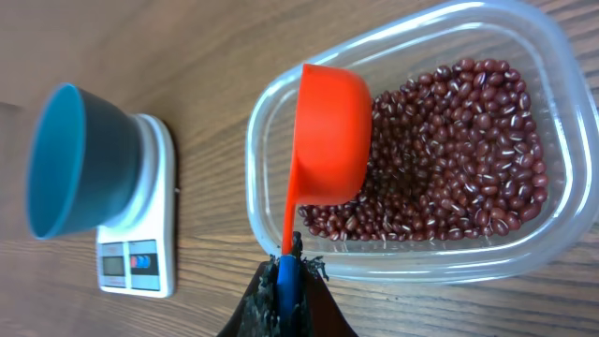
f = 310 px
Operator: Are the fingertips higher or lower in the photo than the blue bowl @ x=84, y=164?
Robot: lower
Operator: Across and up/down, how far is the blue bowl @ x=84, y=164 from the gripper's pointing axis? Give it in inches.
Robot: left: 7.7, down: 1.6
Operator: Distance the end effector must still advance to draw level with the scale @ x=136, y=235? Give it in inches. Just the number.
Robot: 8.5
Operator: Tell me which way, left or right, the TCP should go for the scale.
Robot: left
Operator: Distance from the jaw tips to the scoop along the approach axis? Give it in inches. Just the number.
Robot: 1.3
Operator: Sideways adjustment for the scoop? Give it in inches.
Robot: right: 0.5
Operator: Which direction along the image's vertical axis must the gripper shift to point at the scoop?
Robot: up
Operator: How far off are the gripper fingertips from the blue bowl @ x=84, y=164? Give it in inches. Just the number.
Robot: 10.5
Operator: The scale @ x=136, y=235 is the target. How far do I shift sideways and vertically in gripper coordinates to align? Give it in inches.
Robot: left: 7.5, down: 5.8
